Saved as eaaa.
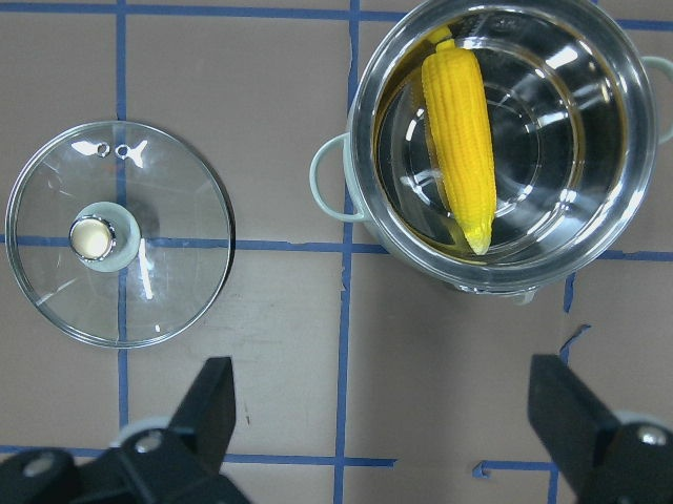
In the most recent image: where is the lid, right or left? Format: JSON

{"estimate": "left"}

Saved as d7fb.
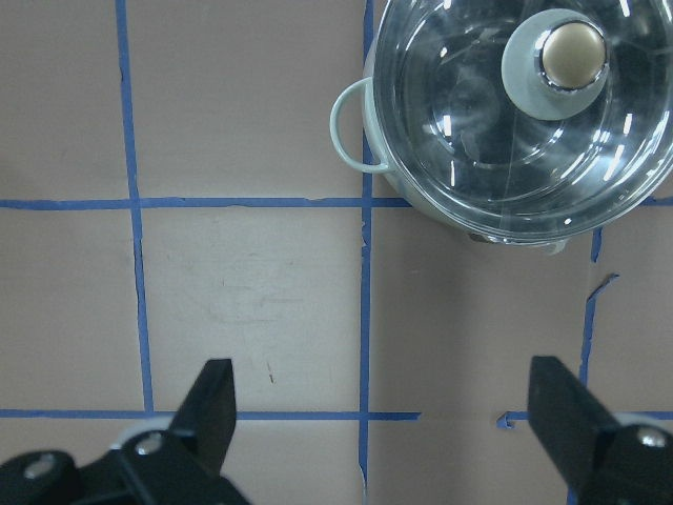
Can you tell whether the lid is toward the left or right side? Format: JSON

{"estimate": "right"}

